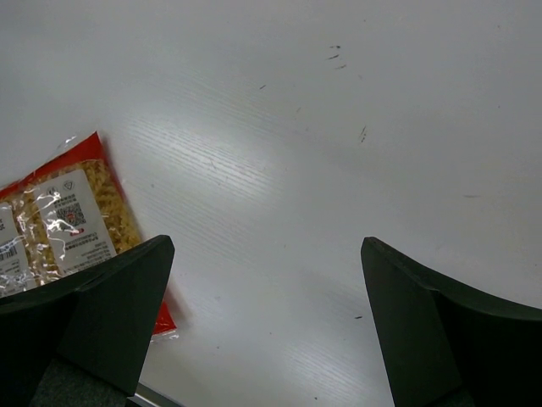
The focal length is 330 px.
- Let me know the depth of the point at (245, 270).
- 0.345 m from the camera.
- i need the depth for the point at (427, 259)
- Maybe 0.323 m.
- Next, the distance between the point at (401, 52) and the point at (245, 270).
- Somewhere around 0.275 m.
